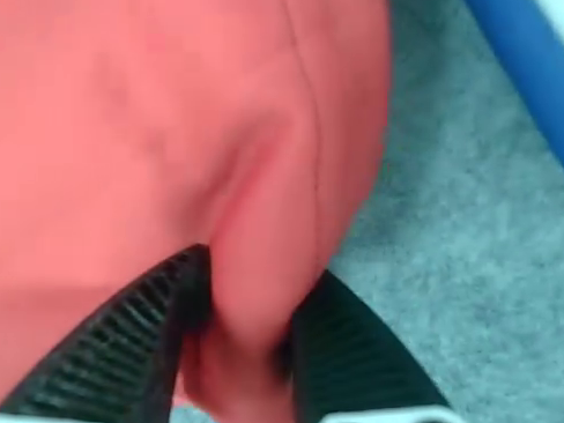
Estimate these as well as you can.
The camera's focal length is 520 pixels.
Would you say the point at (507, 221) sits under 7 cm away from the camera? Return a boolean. false
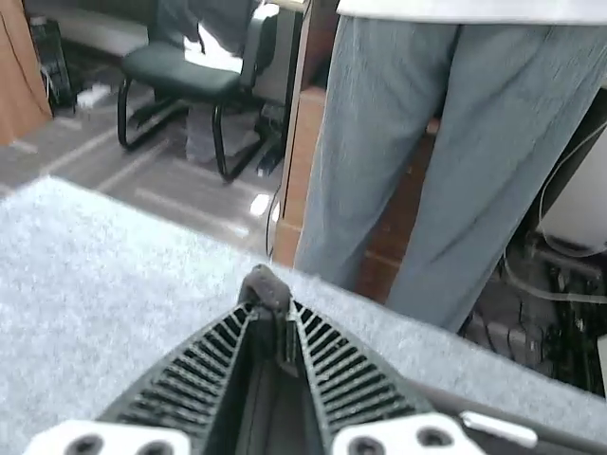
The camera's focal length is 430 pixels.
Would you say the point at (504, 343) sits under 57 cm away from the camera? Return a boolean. false
